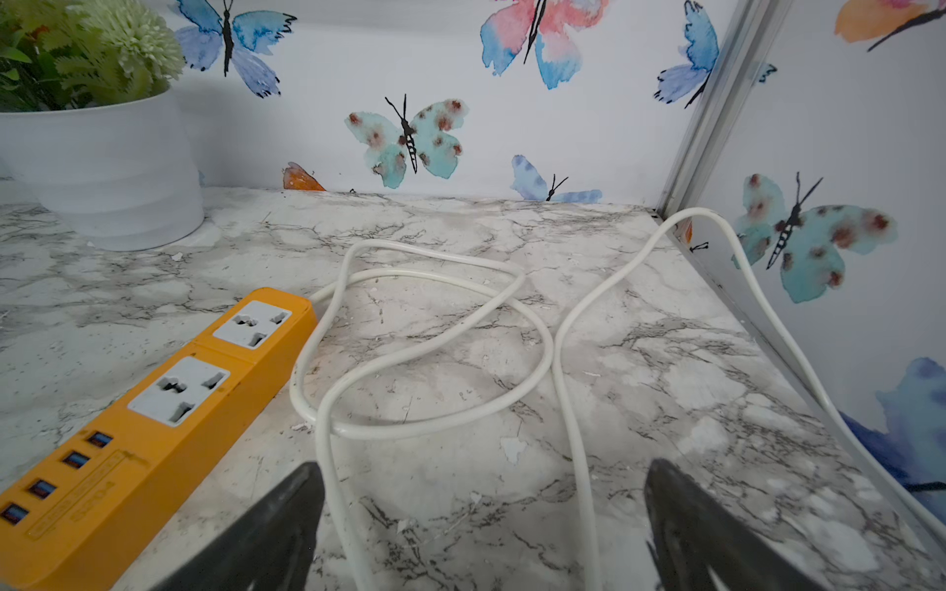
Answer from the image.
[request] The power strip @ (90, 506) sideways from the fingers: how far?
[reply] Approximately 15.6 cm to the left.
[request] How far does the hand need to go straight ahead to be even with the power strip @ (90, 506)?
[reply] The power strip @ (90, 506): 1.9 cm.
[request] Is it an upward or downward move in the gripper's image to point at the power strip @ (90, 506)?
[reply] It's down.
